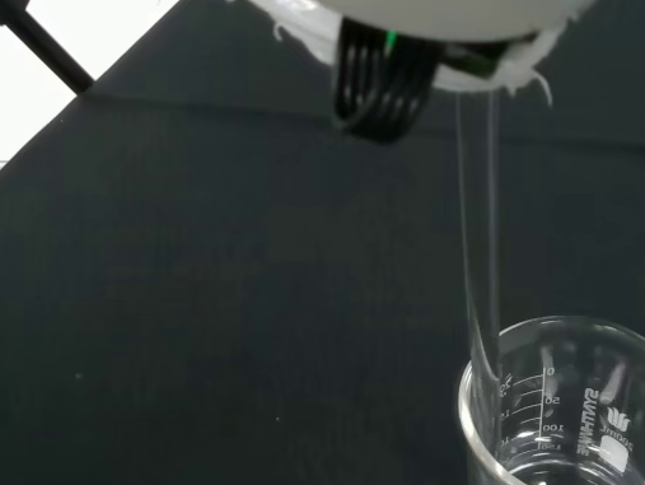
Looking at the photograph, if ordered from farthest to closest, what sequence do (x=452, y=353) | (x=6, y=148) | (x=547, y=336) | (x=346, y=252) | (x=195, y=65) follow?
(x=6, y=148) > (x=195, y=65) > (x=346, y=252) > (x=452, y=353) > (x=547, y=336)

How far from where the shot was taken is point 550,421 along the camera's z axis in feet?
0.90

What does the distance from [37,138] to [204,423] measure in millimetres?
291

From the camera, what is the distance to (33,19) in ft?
1.91

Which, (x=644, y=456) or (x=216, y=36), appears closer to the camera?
(x=644, y=456)

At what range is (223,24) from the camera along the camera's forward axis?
640mm

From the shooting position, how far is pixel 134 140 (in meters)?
0.53

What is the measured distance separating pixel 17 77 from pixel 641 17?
6.572 feet

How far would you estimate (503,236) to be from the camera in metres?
0.41

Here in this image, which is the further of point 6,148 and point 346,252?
point 6,148

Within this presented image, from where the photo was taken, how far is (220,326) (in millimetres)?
396

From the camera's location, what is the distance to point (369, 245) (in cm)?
42.3

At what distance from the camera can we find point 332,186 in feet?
1.53

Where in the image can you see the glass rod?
(480, 231)

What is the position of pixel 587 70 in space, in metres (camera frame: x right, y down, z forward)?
(0.176, -0.114, 0.515)

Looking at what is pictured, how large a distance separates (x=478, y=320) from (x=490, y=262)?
0.131 ft

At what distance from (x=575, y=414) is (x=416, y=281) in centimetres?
14.0

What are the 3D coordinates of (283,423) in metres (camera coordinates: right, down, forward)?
(-0.018, 0.081, 0.347)

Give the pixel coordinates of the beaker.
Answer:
(574, 452)
